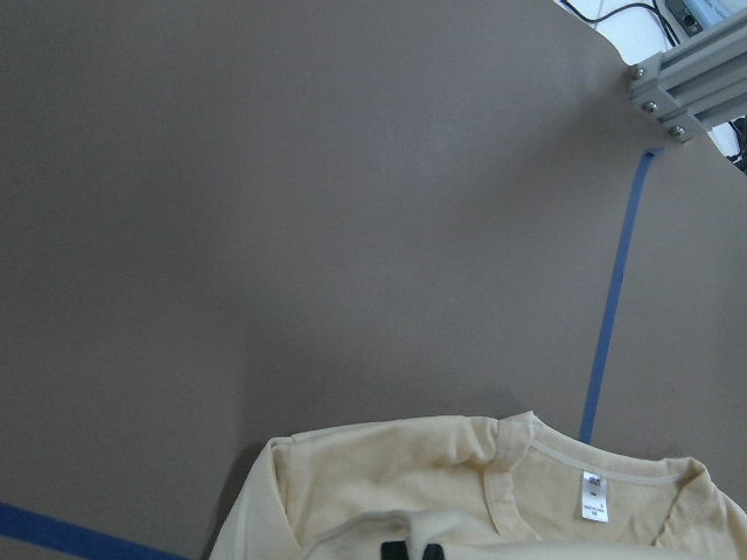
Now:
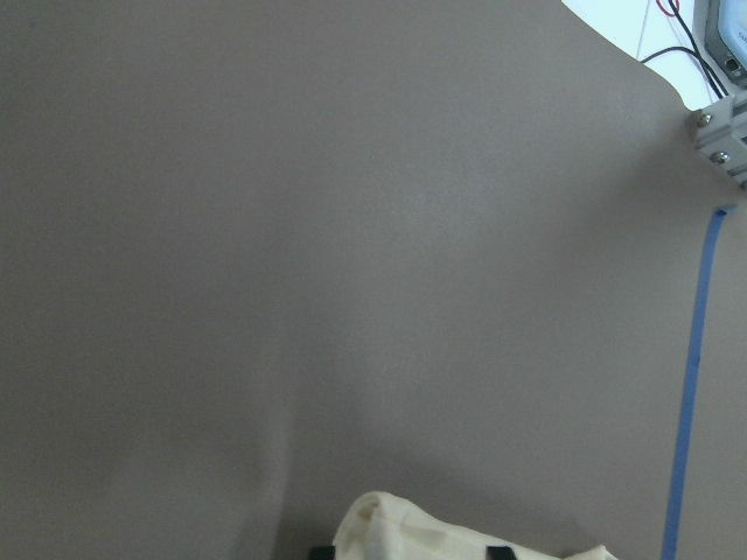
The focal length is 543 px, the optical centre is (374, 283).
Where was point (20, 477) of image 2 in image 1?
[94, 338]
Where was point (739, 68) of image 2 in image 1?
[695, 23]
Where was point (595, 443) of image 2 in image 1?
[529, 337]
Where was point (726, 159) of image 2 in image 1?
[655, 108]
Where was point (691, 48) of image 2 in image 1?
[651, 4]
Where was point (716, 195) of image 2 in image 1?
[646, 139]
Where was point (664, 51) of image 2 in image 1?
[625, 8]
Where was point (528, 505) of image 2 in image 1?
[471, 380]
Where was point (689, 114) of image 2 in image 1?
[626, 69]
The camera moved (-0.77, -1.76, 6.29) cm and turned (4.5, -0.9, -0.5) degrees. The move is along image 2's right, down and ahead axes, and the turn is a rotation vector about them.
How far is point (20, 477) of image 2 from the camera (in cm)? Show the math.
Same point in image 1: (94, 338)
Lens distortion: small
With the camera's turn undone = (94, 338) rotated by (-4.5, 0.9, 0.5) degrees = (101, 378)
Disparity in y = 378 - 477 = -99 px
Pixels from centre = 378 - 283 = 95 px
Depth = (focal length * move down - pixels from centre * move ahead) / disparity = (543 * (-1.76) - 95 * 6.29) / (-99) = (-955.68 - 597.55) / (-99) = -1553.23 / (-99) = 15.7 cm
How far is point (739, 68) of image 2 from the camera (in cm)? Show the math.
Same point in image 1: (695, 23)
Lens distortion: small
With the camera's turn undone = (695, 23) rotated by (-4.5, 0.9, 0.5) degrees = (698, 74)
Disparity in x = 698 - 739 = -41 px
Pixels from centre = 698 - 374 = 324 px
Depth = (focal length * move right - pixels from centre * move ahead) / disparity = (543 * (-0.77) - 324 * 6.29) / (-41) = (-418.11 - 2037.96) / (-41) = -2456.07 / (-41) = 59.9 cm
